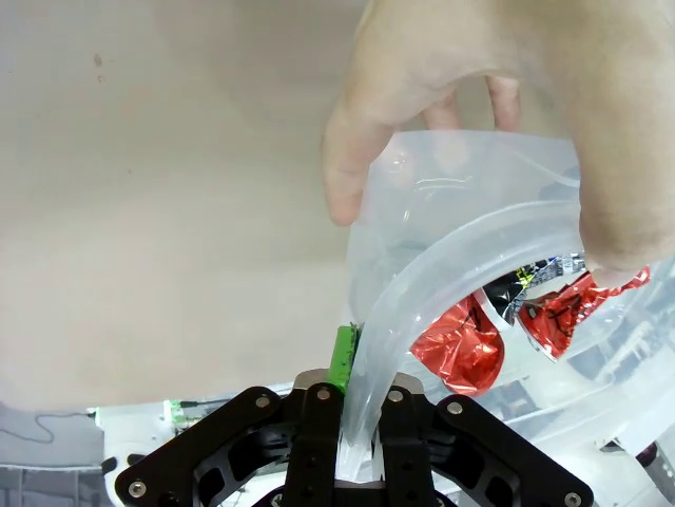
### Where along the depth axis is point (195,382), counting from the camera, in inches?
17.7 in

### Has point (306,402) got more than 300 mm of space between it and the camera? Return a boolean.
False

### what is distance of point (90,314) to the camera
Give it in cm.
33.5 cm

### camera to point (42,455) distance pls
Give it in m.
2.013 m

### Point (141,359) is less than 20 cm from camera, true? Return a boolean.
False

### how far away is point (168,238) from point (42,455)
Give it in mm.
3128 mm

